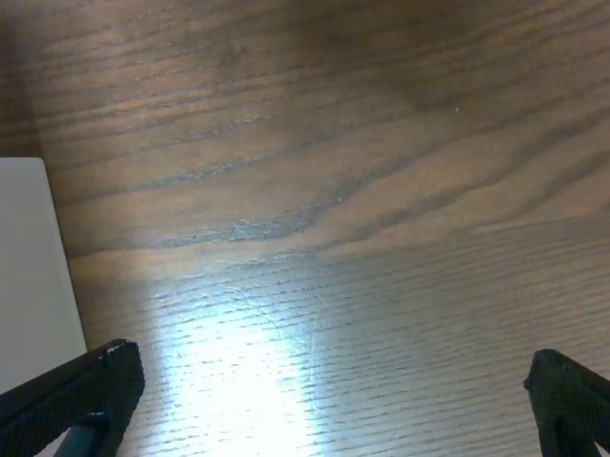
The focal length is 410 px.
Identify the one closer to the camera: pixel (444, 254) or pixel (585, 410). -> pixel (585, 410)
